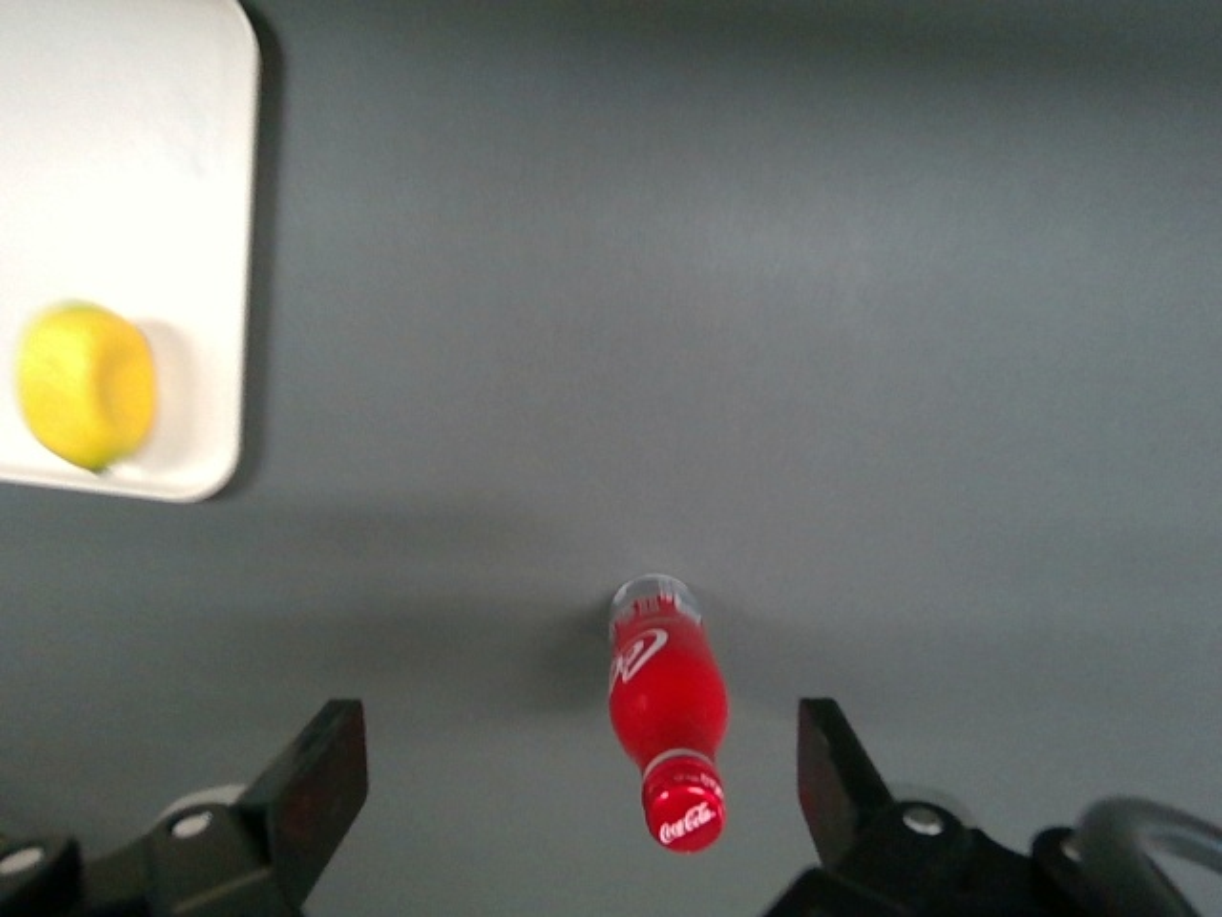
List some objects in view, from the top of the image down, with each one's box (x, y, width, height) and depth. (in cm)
1. white tray: [0, 0, 260, 502]; 37.8 cm
2. yellow lemon: [17, 302, 140, 170]; 35.2 cm
3. red coca-cola bottle: [609, 575, 120, 277]; 27.9 cm

